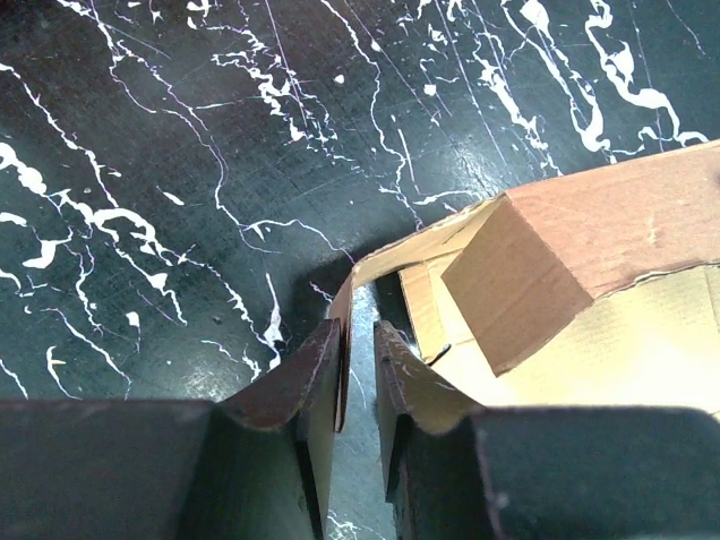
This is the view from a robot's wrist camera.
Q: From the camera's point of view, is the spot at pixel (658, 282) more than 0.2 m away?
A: Yep.
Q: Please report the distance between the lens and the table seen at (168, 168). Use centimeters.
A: 20.9
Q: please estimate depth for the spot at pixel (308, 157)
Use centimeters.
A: 22.2
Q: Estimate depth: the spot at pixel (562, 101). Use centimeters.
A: 25.1
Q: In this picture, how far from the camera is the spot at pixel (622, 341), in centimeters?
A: 25.4
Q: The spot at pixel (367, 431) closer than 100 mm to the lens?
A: Nope.
